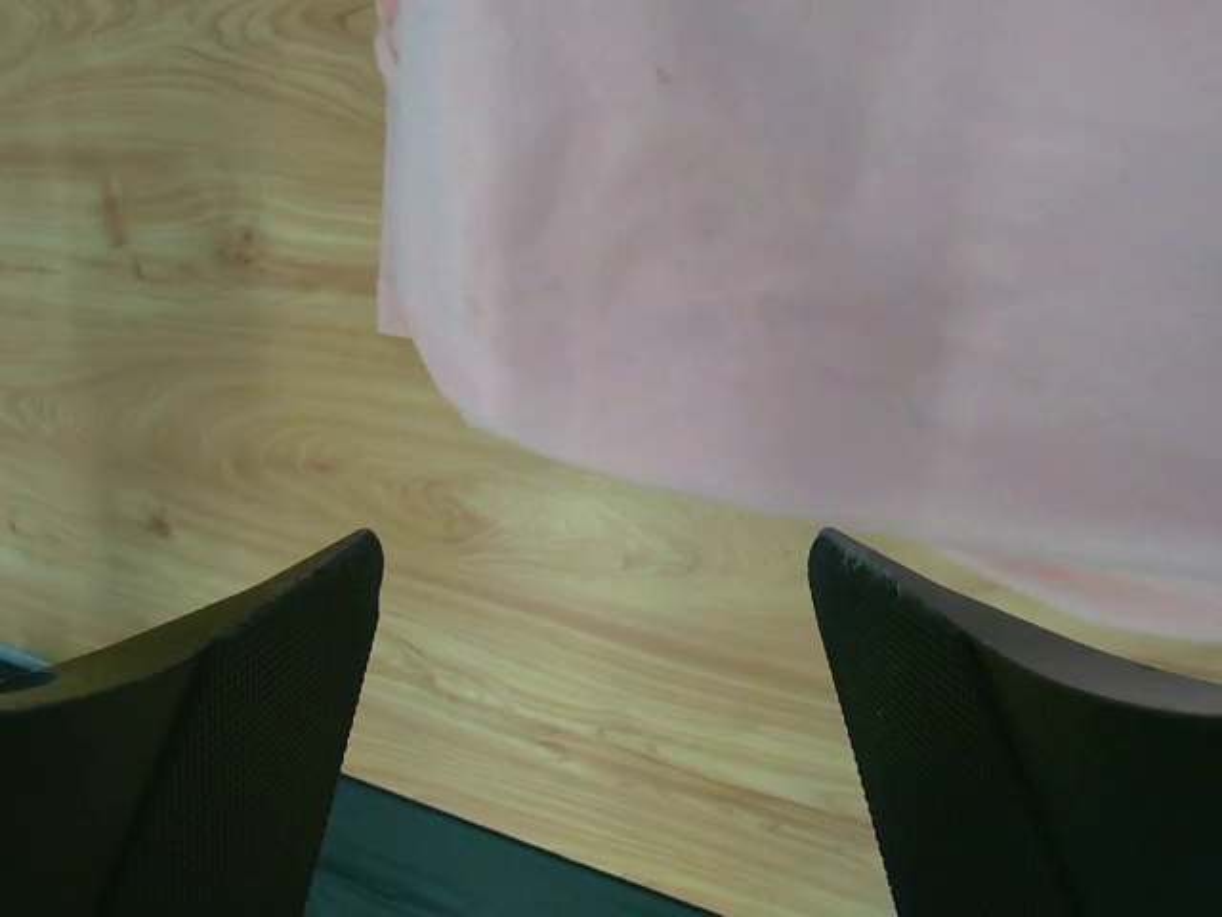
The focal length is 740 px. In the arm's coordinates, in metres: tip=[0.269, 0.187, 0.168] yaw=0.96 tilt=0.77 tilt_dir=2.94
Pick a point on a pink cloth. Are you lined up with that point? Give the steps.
Pink cloth: at (846, 262)
Where the gripper would land if it went straight down: (722, 459)
Offset right in the picture ≈ 0.038 m
Offset up in the picture ≈ 0.068 m
Picture right, in the arm's axes = (cos(yaw), sin(yaw)) = (cos(0.96), sin(0.96)) = (0.574, 0.819)
Picture up, in the arm's axes = (-sin(yaw), cos(yaw)) = (-0.819, 0.574)
Move = offset right * picture right + offset up * picture up = 0.038 * (0.574, 0.819) + 0.068 * (-0.819, 0.574) = (-0.034, 0.070) m
Target = tip + move = (0.269, 0.187) + (-0.034, 0.070) = (0.235, 0.257) m
Distance to move = sqrt((-0.034)^2 + 0.070^2) = 0.078 m
Lined up (within 0.02 m)? 0.078 >= 0.02, so no
